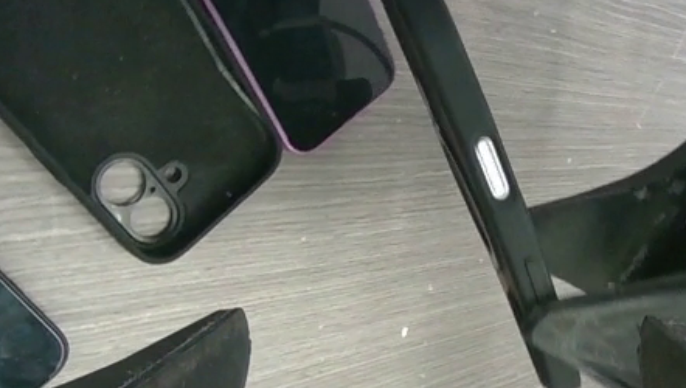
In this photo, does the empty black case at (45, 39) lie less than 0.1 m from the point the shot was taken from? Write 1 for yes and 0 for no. 0
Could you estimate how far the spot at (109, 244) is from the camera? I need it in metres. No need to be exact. 0.27 m
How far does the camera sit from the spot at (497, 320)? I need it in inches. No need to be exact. 17 in
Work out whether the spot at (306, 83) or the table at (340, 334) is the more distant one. the table at (340, 334)
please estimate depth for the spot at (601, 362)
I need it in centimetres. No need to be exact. 21 cm
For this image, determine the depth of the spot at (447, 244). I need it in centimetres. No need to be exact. 39 cm
